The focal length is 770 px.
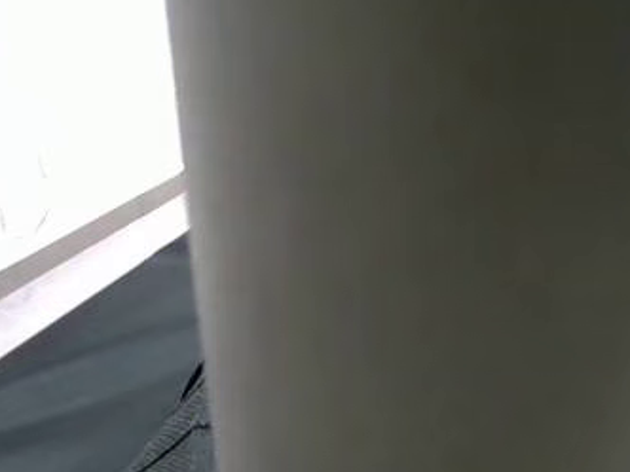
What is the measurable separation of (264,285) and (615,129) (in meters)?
0.026

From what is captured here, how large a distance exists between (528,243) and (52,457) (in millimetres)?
270

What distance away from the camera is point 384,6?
0.047m

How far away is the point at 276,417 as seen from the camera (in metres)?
0.059

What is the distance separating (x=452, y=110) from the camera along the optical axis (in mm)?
47

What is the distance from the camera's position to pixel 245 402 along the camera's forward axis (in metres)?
0.061

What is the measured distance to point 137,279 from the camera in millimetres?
396

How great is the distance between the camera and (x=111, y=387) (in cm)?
31.7

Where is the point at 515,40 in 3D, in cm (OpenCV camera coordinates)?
(1.2, -1.2, 4.6)

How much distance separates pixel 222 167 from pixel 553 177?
0.023 meters

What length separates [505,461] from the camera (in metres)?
0.052

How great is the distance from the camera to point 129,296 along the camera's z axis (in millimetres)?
380

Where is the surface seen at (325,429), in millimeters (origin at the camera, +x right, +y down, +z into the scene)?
(1, 14, 56)

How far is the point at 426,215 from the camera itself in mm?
49

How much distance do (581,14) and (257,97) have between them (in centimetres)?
2.1

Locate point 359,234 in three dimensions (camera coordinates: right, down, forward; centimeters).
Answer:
(0.3, 0.0, 5.1)
